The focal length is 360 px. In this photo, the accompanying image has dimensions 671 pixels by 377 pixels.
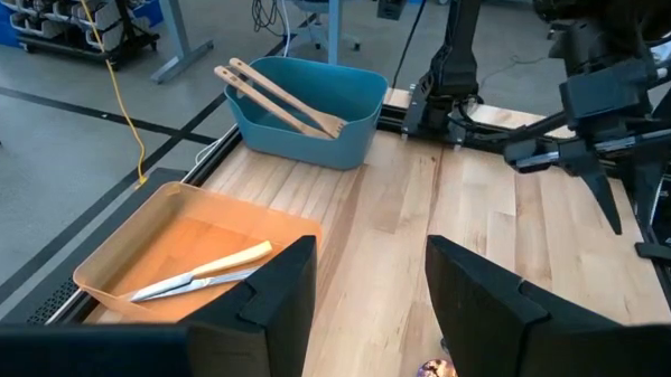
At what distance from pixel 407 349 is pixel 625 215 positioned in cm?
47.0

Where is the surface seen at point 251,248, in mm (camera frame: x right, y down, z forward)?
(-119, 86, 514)

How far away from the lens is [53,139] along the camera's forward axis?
209.6 cm

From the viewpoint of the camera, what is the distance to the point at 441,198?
0.62m

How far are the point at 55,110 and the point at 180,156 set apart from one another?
1.02 meters

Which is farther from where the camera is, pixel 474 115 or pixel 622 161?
pixel 474 115

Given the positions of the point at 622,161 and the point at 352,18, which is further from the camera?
the point at 352,18

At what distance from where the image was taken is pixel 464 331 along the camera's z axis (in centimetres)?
8.1

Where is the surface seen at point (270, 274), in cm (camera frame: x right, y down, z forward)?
(-1.4, 1.9, 7.8)

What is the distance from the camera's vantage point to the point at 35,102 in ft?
7.78

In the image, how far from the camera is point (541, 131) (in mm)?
668

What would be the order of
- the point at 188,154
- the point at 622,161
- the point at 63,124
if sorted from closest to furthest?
1. the point at 622,161
2. the point at 188,154
3. the point at 63,124

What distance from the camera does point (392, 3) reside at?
2.00 meters

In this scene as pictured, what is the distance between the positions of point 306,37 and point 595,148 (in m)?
3.05

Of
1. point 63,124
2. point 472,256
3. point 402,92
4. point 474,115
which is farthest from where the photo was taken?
point 63,124

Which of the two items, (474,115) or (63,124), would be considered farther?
(63,124)

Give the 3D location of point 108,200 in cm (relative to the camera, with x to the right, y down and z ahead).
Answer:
(-110.3, 6.0, 175.7)

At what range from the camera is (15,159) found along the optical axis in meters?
1.96

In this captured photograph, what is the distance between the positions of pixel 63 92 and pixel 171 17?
35.48 inches

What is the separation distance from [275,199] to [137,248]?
0.22 meters

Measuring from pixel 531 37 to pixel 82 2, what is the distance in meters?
3.70

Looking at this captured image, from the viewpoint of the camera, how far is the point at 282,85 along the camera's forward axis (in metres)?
0.77

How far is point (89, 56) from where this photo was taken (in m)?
2.65
